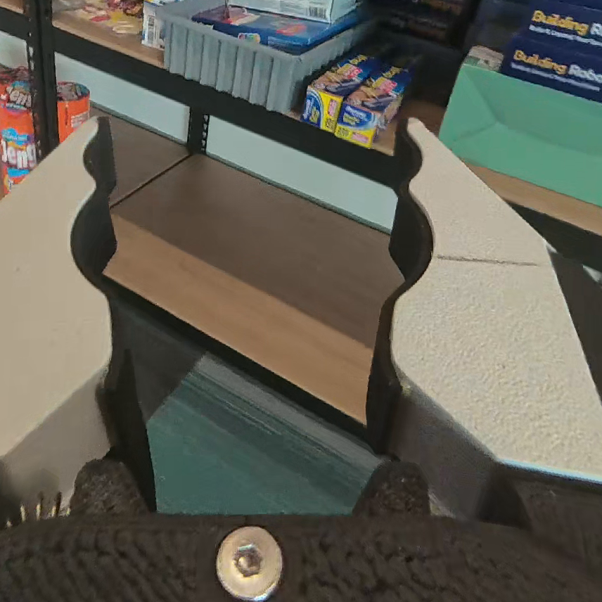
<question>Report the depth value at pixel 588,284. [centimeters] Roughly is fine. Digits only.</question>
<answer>9</answer>
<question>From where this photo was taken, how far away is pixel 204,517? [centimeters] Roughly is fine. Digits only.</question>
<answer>6</answer>
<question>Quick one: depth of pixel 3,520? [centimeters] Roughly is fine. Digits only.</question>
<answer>7</answer>
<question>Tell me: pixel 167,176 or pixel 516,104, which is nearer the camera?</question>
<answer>pixel 516,104</answer>
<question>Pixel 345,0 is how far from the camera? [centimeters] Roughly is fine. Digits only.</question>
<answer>93</answer>
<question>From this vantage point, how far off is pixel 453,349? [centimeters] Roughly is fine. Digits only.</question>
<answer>8</answer>
